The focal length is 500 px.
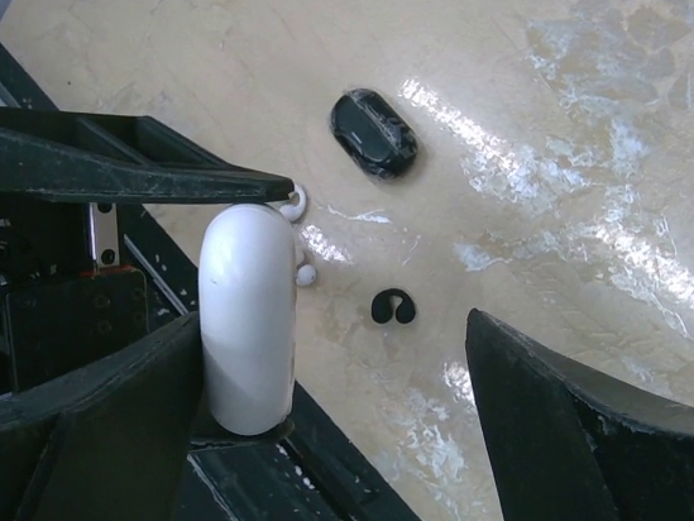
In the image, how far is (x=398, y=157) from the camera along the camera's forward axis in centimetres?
29.9

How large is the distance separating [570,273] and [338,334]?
147 millimetres

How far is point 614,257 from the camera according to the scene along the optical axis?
0.267m

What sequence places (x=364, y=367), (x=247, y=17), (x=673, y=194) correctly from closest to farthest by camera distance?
(x=673, y=194)
(x=364, y=367)
(x=247, y=17)

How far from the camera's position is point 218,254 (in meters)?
0.127

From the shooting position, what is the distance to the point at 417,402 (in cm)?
30.5

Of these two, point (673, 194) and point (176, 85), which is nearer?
point (673, 194)

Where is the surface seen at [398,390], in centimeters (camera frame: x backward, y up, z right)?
(-31.0, -8.1, 3.2)

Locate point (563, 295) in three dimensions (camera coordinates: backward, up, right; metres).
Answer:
(-0.276, -0.019, 0.120)

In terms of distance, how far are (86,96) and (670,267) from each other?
47.9 centimetres

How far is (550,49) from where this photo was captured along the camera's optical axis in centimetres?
28.9

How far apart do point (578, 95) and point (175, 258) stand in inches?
12.50

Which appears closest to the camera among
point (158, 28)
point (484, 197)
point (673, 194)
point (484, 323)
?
point (484, 323)

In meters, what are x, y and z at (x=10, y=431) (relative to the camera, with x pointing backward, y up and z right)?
(-0.059, -0.021, -0.041)

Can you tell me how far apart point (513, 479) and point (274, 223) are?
0.270 feet

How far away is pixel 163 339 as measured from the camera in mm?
115

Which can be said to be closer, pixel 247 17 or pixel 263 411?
pixel 263 411

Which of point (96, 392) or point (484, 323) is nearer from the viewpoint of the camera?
point (96, 392)

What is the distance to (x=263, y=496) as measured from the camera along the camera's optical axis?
338mm

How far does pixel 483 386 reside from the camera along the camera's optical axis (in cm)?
12.9

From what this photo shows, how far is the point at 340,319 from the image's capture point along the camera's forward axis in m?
0.330

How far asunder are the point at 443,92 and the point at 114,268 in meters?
0.223

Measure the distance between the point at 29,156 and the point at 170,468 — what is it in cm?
8.5
